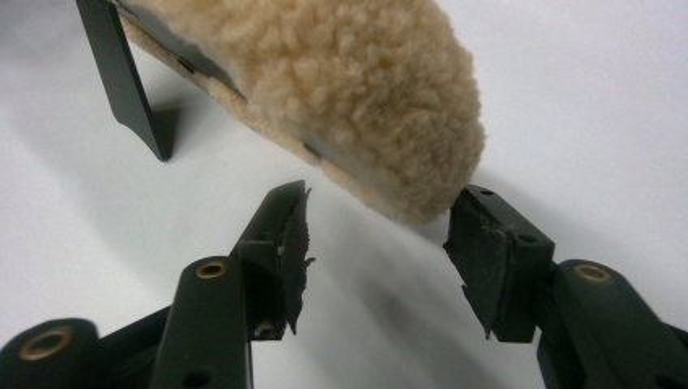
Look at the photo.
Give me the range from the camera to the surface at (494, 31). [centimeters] That's 19 cm.
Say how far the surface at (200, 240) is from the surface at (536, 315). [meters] My estimate is 0.13 m.
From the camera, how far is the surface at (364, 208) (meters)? Maybe 0.15 m.
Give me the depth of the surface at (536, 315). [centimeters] About 7 cm from the camera.
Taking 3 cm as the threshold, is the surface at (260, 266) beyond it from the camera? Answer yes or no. yes
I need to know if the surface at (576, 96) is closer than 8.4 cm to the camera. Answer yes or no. no
